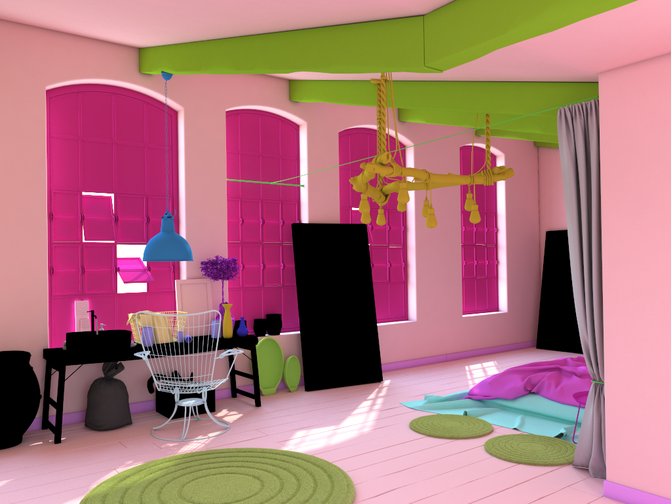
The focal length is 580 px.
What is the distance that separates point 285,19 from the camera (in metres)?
3.72

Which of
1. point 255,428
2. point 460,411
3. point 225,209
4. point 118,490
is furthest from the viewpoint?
point 225,209

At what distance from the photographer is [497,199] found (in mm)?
10776

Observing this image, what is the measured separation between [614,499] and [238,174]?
556cm

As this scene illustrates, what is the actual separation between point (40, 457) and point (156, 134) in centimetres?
376

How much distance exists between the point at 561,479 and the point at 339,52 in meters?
3.45

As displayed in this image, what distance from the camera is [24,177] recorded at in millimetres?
5904

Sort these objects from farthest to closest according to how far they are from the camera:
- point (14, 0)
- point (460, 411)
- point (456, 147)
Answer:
1. point (456, 147)
2. point (460, 411)
3. point (14, 0)

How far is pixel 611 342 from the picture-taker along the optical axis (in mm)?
3987

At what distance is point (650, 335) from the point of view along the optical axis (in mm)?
3780

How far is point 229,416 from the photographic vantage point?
6312mm

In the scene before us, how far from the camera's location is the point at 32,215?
5945 mm

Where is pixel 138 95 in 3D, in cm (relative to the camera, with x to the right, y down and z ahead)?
(-231, -191, 682)

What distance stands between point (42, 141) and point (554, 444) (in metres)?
5.77

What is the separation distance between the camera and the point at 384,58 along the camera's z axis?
3.30 m

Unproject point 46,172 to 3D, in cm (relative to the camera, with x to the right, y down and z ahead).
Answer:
(-309, -92, 621)

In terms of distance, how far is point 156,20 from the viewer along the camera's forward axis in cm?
450

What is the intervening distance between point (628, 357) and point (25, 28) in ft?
20.6

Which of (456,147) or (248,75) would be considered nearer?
(248,75)

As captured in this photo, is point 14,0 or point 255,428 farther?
point 255,428

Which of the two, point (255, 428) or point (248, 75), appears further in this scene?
point (248, 75)

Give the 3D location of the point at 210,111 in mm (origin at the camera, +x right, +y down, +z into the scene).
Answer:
(-1536, -1804, 7149)

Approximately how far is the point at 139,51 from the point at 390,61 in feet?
14.4
